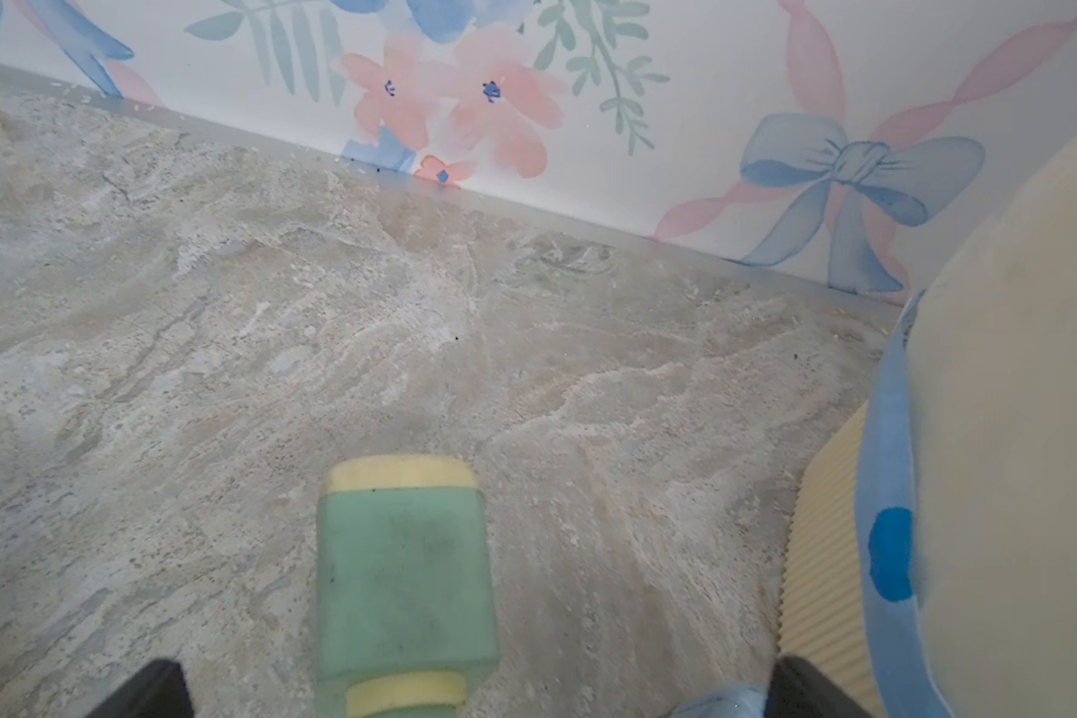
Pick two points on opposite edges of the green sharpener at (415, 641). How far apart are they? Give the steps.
Physical size ≈ 5.1 cm
Edges: (317, 639), (497, 643)
Apparent size = sqrt((497 - 317)^2 + (643 - 639)^2) = 180 px
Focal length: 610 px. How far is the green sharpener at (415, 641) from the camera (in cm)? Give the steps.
Depth = focal length * physical size / apparent size = 610 * 5.1 / 180 = 17.3 cm
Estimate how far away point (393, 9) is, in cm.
36.3
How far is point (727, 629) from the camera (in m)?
0.270
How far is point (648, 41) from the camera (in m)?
0.355
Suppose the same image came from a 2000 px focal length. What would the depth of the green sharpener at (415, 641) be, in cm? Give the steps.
Depth = focal length * physical size / apparent size = 2000 * 5.1 / 180 = 56.7 cm
